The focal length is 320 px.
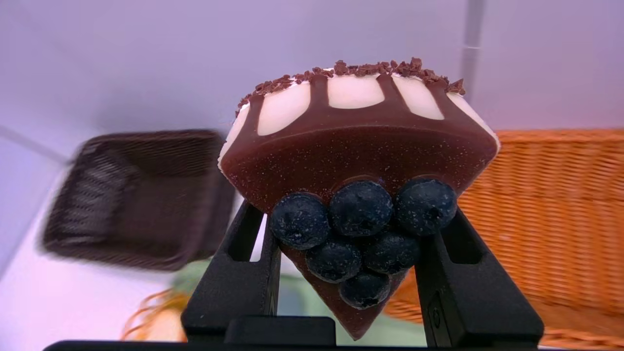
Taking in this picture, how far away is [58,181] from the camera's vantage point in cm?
69.4

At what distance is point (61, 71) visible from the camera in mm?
390

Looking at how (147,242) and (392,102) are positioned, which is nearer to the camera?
(392,102)

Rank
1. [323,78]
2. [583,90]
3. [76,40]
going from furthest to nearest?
[76,40]
[583,90]
[323,78]

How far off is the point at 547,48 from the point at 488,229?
0.202 meters

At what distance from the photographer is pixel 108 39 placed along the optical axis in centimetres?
32.1

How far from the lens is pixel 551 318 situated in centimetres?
27.3

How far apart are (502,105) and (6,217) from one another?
2.840 ft

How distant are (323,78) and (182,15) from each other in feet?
0.792

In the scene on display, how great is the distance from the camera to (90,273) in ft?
1.774

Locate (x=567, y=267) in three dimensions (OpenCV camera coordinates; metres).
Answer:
(0.262, 0.094, 0.324)

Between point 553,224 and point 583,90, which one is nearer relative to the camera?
point 583,90

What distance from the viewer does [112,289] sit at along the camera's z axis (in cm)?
50.9

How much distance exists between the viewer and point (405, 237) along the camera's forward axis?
94 millimetres

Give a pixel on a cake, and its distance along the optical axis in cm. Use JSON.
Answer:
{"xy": [358, 146], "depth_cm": 8.1}

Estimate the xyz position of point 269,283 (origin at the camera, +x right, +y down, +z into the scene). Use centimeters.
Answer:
(-1.2, 2.9, 8.6)

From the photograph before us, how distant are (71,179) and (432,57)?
564mm

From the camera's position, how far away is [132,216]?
0.558 m
